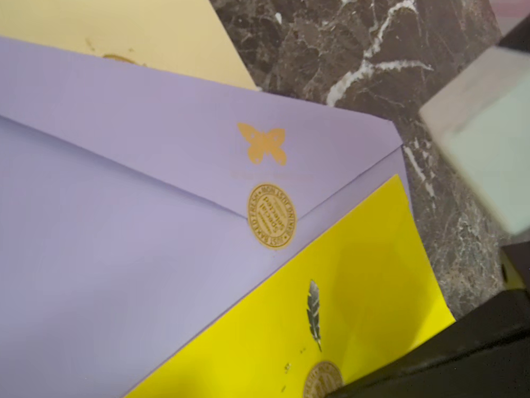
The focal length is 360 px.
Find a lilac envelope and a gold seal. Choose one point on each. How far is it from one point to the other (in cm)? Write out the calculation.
Lilac envelope: at (81, 175), depth ≈ 10.0 cm
Gold seal: at (271, 210), depth ≈ 14.3 cm
Gap in the image plane ≈ 5.6 cm
Depth gap = 14.3 − 10.0 = 4.3 cm
Total distance = √(gap in the image plane² + depth gap²) = √(5.6² + 4.3²) = 7.1 cm
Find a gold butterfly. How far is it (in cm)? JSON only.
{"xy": [264, 142], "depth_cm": 14.7}
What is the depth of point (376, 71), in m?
0.218
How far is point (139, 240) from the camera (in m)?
0.107
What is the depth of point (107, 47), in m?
0.112
